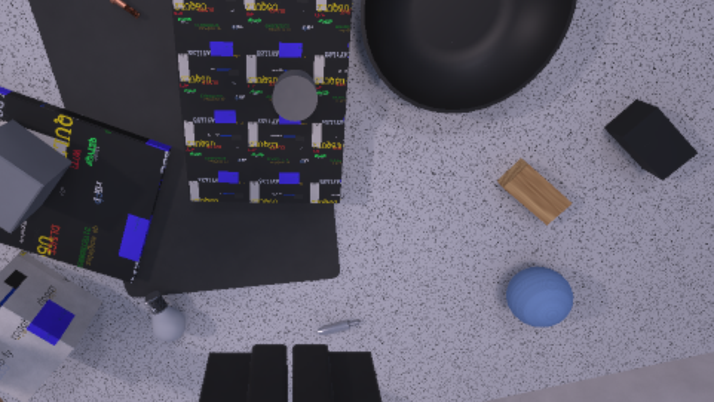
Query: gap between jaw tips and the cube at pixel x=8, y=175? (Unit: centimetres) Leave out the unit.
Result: 35.2
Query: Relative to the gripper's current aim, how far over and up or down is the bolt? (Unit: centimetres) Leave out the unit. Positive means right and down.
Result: (-12.5, -5.9)
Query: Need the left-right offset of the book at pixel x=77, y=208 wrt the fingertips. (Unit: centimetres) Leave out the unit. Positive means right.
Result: -19.2
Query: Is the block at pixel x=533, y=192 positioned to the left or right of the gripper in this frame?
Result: right
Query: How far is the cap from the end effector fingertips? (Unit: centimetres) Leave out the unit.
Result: 28.7
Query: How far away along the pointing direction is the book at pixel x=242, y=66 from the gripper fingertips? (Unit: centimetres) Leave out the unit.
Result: 31.4
